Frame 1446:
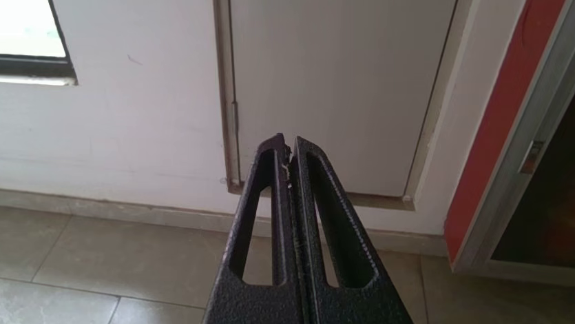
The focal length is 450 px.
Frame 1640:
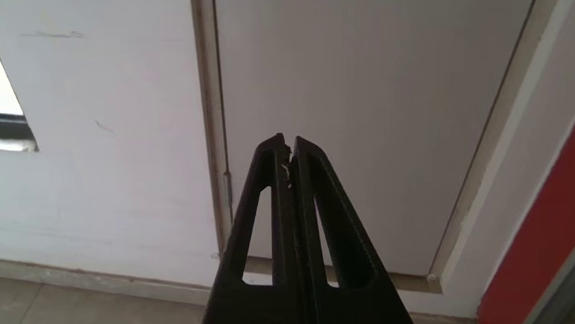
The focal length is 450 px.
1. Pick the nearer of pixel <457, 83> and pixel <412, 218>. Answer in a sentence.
When pixel <457, 83> and pixel <412, 218> are compared by distance to the camera, the closer is pixel <457, 83>.
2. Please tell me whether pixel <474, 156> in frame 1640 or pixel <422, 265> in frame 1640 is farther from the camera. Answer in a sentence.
In terms of distance to the camera, between pixel <474, 156> in frame 1640 and pixel <422, 265> in frame 1640 the larger belongs to pixel <422, 265> in frame 1640.
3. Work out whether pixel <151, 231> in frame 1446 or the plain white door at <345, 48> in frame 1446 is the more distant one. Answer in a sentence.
Comparing pixel <151, 231> in frame 1446 with the plain white door at <345, 48> in frame 1446, the object at greater depth is pixel <151, 231> in frame 1446.
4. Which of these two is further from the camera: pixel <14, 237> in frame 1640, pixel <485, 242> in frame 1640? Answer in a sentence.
In terms of distance to the camera, between pixel <14, 237> in frame 1640 and pixel <485, 242> in frame 1640 the larger belongs to pixel <14, 237> in frame 1640.
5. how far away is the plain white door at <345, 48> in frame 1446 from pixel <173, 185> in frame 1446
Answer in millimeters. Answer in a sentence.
A string stretched from pixel <173, 185> in frame 1446 to the plain white door at <345, 48> in frame 1446 would measure 687 mm.
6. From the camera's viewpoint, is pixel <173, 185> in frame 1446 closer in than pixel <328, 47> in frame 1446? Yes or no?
no
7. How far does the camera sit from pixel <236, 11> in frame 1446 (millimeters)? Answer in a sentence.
The estimated depth of pixel <236, 11> in frame 1446 from the camera is 1057 mm.
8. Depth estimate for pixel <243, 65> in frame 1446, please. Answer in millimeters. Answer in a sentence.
Measured from the camera, pixel <243, 65> in frame 1446 is 1150 mm away.
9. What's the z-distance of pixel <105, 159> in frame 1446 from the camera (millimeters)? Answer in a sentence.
Pixel <105, 159> in frame 1446 has a depth from the camera of 1372 mm.
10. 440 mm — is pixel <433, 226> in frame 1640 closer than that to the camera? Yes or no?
no
